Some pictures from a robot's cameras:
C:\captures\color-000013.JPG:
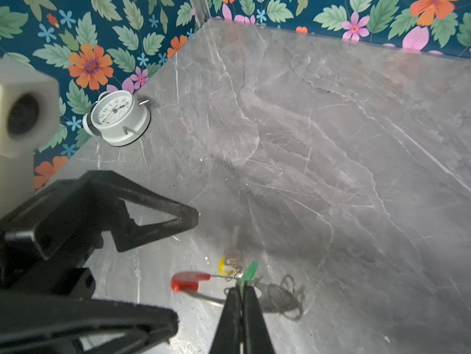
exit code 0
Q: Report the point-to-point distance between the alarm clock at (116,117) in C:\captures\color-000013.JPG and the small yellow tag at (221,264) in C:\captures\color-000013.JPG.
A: 37.1 centimetres
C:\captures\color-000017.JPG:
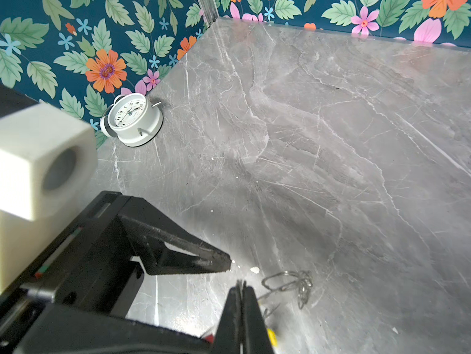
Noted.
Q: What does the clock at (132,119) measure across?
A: 12.7 centimetres
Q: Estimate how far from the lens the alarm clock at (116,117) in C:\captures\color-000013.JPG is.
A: 44.7 centimetres
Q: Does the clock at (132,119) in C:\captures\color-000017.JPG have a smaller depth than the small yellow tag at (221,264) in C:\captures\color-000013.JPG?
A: No
